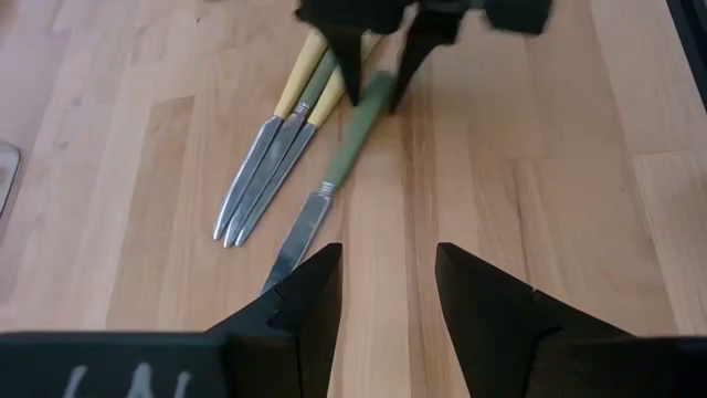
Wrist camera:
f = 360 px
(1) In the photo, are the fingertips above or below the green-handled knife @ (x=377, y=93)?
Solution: below
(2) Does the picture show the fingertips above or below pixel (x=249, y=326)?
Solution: above
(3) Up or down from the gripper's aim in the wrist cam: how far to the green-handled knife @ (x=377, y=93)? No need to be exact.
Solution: up 4cm
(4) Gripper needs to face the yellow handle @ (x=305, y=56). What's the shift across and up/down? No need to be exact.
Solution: left 5cm / up 7cm
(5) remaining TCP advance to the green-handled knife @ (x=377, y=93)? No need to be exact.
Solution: about 19cm
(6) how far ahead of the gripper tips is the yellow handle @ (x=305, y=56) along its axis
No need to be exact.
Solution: about 24cm
